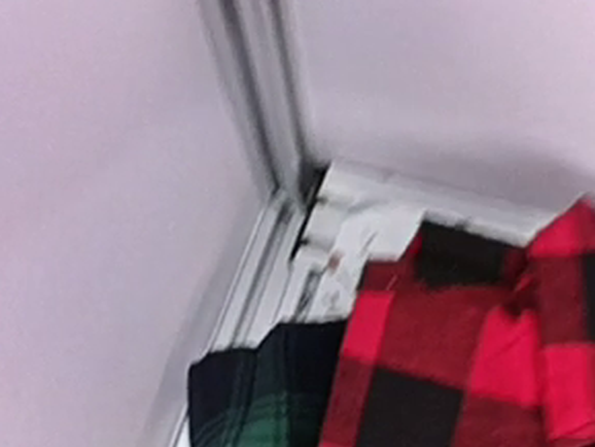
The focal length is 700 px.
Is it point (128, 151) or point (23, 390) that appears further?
point (128, 151)

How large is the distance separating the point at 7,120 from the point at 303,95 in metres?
0.20

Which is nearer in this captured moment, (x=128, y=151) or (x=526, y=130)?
(x=128, y=151)

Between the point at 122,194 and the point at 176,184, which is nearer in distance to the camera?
the point at 122,194

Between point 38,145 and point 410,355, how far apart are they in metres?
0.16

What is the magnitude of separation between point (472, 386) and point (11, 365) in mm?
170

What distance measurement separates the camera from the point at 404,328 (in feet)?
0.89

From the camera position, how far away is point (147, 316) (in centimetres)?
32.6

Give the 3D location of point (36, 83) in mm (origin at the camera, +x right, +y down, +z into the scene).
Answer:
(-84, -43, 211)

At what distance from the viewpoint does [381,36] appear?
1.036ft

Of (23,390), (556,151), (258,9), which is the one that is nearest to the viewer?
(23,390)

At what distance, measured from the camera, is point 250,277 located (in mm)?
410

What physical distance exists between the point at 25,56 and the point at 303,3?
0.500 ft

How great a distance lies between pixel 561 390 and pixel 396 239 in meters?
0.16

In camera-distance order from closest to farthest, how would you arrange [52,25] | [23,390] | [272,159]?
1. [52,25]
2. [23,390]
3. [272,159]

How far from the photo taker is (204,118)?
0.34m

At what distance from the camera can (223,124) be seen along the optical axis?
0.36 meters

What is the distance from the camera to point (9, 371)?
0.747 ft

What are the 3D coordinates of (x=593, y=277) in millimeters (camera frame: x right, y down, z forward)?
(117, 22, 261)

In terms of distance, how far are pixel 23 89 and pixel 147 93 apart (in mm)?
81

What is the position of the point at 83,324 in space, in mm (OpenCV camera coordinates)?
(-86, 40, 273)

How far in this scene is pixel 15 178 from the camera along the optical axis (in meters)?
0.21

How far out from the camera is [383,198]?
41.0 centimetres
